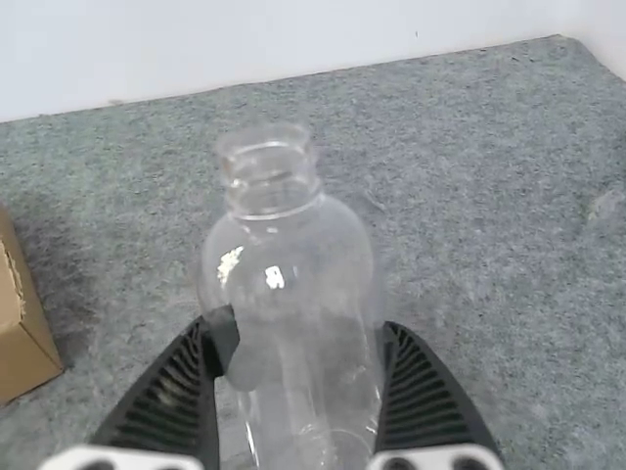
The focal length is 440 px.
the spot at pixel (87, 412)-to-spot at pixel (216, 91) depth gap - 233 millimeters
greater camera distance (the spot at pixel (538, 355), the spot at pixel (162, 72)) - the spot at pixel (162, 72)
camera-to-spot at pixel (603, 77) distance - 492 millimeters
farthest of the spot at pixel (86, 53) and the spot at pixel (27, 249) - the spot at pixel (86, 53)
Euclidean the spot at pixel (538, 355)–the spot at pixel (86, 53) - 454 millimeters
